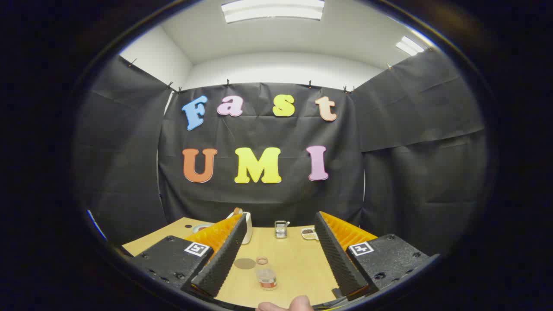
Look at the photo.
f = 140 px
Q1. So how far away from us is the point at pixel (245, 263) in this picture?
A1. ~17 inches

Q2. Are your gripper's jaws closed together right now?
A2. No, the two jaws are spread wide apart.

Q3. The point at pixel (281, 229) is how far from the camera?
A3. ~28 inches

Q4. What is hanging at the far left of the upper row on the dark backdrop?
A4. A blue letter F

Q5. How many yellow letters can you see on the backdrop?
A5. Two yellow letters

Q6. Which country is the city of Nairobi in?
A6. Nairobi is in Kenya.

